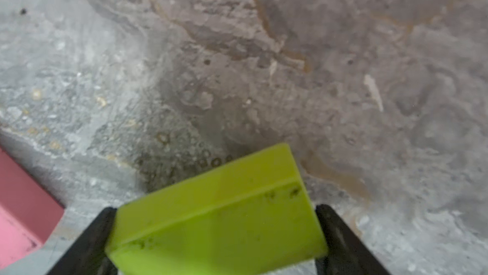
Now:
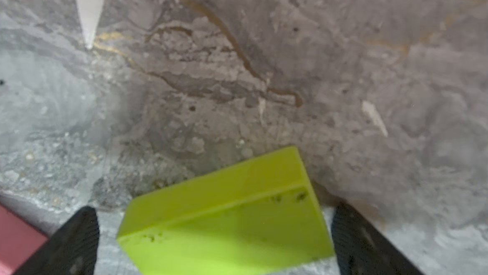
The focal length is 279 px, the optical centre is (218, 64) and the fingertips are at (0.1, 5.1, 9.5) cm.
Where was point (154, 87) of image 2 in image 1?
[174, 35]
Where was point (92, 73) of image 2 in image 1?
[116, 13]
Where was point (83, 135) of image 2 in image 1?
[95, 77]
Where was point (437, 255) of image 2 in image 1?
[412, 238]
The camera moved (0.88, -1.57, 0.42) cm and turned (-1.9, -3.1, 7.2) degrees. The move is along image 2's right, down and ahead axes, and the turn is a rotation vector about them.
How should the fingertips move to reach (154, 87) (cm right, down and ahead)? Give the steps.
Match in image 1: (174, 35)
Lens distortion: small
With the camera's turn undone = (174, 35) rotated by (1.9, 3.1, -7.2) degrees = (185, 31)
Disparity in y = 31 - 87 = -56 px
Pixels from centre = 31 - 64 = -33 px
Depth = (focal length * move down - pixels from centre * move ahead) / disparity = (279 * (-1.57) - (-33) * 0.42) / (-56) = (-438.03 - (-13.86)) / (-56) = -424.17 / (-56) = 7.6 cm
Right of the camera = (x - centre x) * depth / focal length = (154 - 218) * 7.6 / 279 = -1.7 cm
Down from the camera = (y - centre y) * depth / focal length = (87 - 64) * 7.6 / 279 = 0.6 cm
Offset = (right, down, depth) - fingertips = (-1.7, 0.6, 7.6) - (0.1, 5.1, 9.5) = (-1.8, -4.5, -1.9) cm
Between the fingers? no
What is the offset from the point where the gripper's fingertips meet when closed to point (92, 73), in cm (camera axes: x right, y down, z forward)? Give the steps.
Match in image 1: (116, 13)
Lens distortion: small, but non-square pixels can throw off triangulation
Depth ≈ 8.1 cm
Right of the camera = (x - centre x) * depth / focal length = (92 - 218) * 8.1 / 279 = -3.7 cm
Down from the camera = (y - centre y) * depth / focal length = (73 - 64) * 8.1 / 279 = 0.3 cm
Offset = (right, down, depth) - fingertips = (-3.7, 0.3, 8.1) - (0.1, 5.1, 9.5) = (-3.8, -4.8, -1.4) cm
Between the fingers? no
